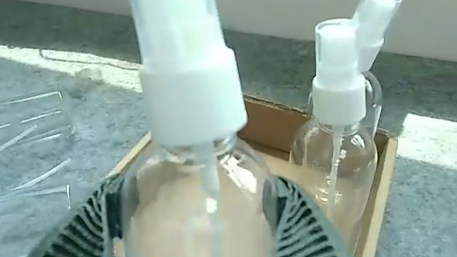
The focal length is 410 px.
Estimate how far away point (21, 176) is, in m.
0.312
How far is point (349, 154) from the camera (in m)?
0.189
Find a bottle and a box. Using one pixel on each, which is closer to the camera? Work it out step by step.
Bottle: at (332, 148), depth ≈ 18.9 cm
Box: at (270, 130), depth ≈ 30.8 cm
Compare the depths: 18.9 < 30.8
Answer: bottle
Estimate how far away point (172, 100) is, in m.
0.088
